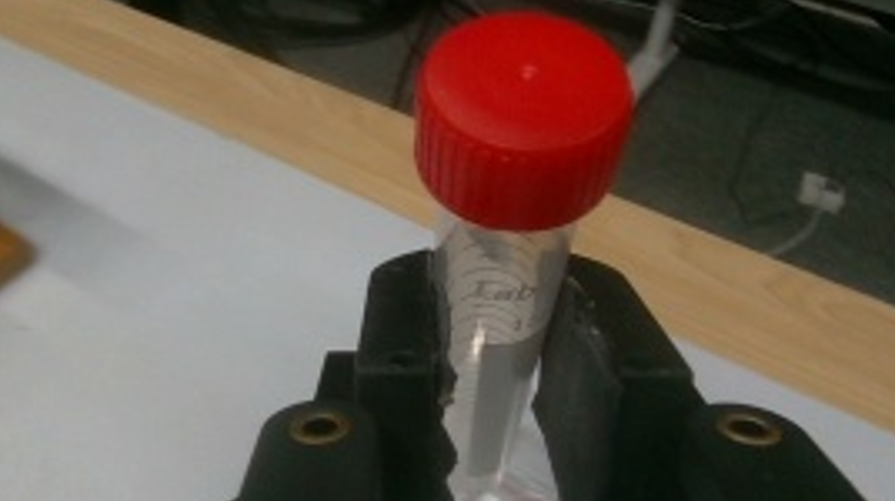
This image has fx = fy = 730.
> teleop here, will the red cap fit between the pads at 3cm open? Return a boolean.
True
